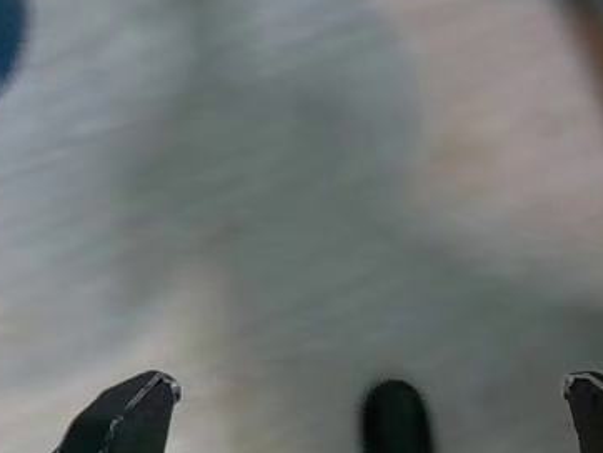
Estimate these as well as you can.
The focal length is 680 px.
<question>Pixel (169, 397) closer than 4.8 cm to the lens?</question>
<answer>Nope</answer>
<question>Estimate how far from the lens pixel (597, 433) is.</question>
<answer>10.1 cm</answer>
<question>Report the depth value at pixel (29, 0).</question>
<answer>77.1 cm</answer>
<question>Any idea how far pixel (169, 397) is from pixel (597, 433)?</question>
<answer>6.8 cm</answer>
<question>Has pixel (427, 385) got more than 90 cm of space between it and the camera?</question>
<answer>Nope</answer>
